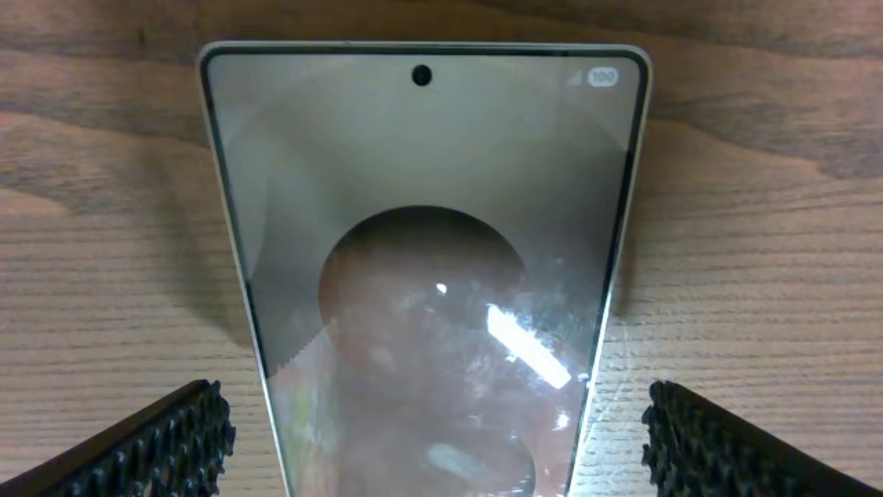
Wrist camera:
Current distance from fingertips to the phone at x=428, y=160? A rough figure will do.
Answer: 0.05m
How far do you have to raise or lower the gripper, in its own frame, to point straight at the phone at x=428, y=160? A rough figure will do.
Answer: 0.05m up
